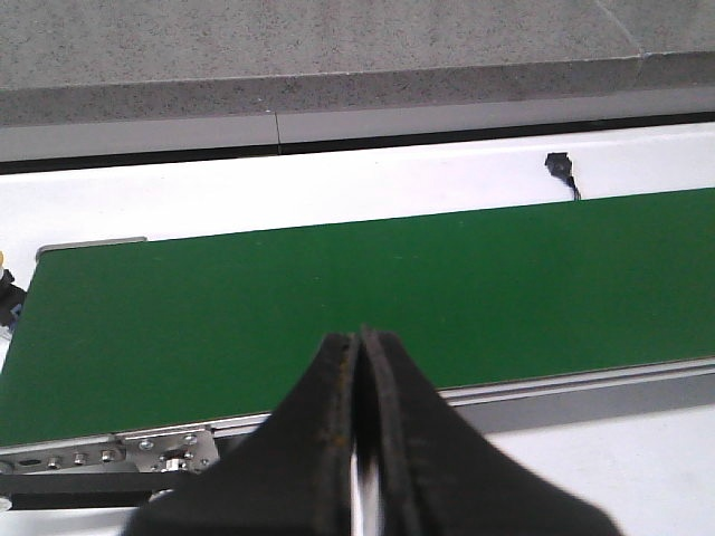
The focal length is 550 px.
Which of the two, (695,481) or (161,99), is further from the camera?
(161,99)

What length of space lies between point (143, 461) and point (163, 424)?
32 mm

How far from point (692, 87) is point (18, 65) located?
0.685 meters

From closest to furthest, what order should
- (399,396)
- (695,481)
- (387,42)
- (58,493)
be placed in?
(399,396)
(58,493)
(695,481)
(387,42)

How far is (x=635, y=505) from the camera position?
35.3 centimetres

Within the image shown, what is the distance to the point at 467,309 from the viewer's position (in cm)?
37.0

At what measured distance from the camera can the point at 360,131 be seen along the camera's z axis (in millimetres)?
590

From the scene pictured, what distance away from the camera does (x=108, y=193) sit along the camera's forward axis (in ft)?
1.783

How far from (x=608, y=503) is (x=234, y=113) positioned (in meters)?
0.451

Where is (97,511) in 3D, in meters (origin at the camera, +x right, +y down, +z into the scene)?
(-0.164, 0.169, 0.347)

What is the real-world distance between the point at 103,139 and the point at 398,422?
0.562 metres

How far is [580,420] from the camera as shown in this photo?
0.392 meters

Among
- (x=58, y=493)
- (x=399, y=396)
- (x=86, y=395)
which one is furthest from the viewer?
(x=86, y=395)

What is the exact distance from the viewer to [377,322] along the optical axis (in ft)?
1.194

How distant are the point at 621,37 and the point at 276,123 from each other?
371 millimetres

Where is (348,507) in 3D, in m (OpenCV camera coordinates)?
(-0.001, 0.029, 0.061)

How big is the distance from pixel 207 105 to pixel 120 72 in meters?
0.083

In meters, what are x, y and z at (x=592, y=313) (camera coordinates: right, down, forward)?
(0.157, 0.047, 0.369)

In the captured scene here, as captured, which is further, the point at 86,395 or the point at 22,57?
the point at 22,57

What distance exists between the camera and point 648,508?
35.1cm

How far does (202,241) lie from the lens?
1.344 ft

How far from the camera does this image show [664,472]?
1.205 feet

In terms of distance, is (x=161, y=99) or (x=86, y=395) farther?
(x=161, y=99)
